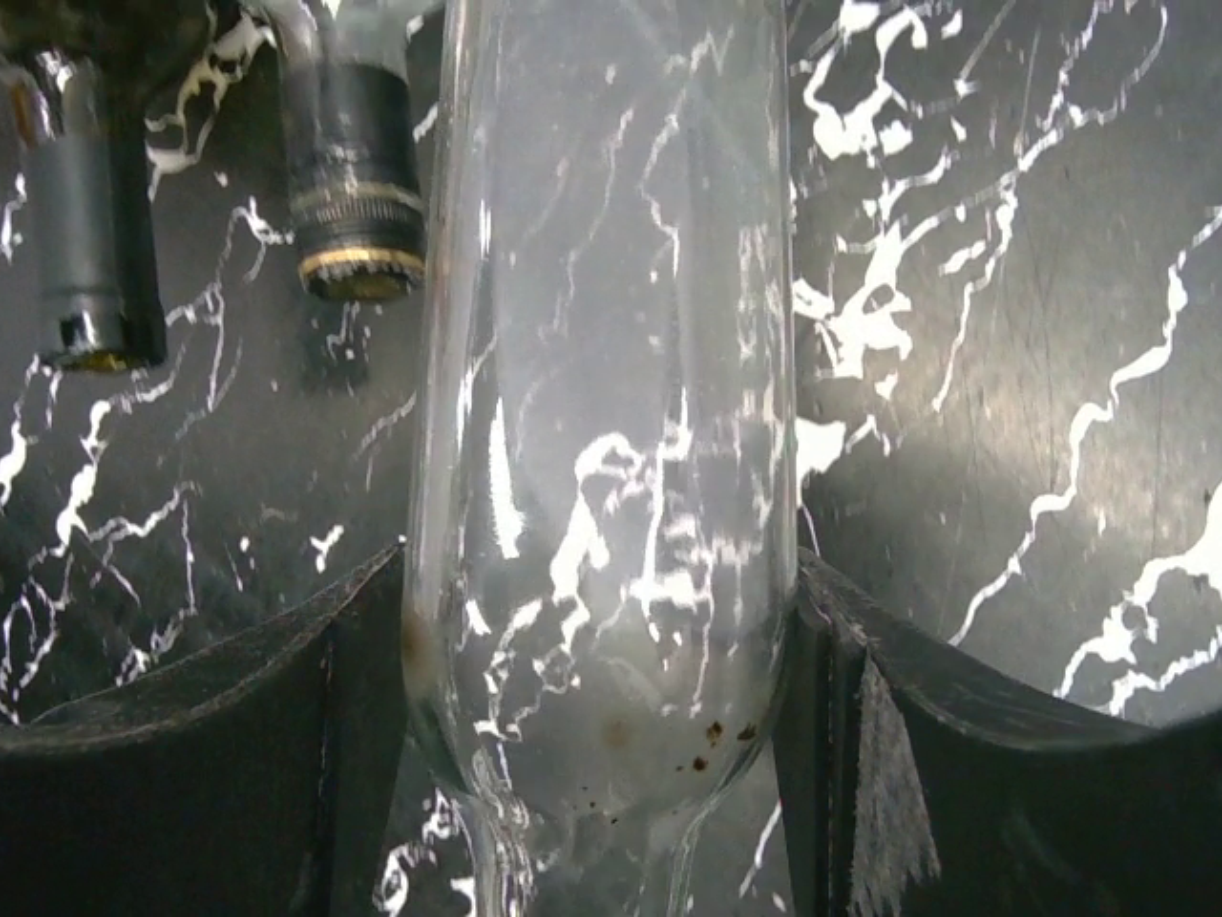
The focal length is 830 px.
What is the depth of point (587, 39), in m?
0.117
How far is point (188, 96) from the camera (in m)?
0.273
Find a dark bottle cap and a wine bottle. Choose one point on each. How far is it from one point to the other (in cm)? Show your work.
Dark bottle cap: at (352, 151), depth ≈ 18.1 cm
Wine bottle: at (86, 56), depth ≈ 21.4 cm
Gap in the image plane ≈ 9.0 cm
Depth gap = 21.4 − 18.1 = 3.3 cm
Straight-line distance = √(gap in the image plane² + depth gap²) = √(9.0² + 3.3²) = 9.6 cm
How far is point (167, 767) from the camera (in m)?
0.066
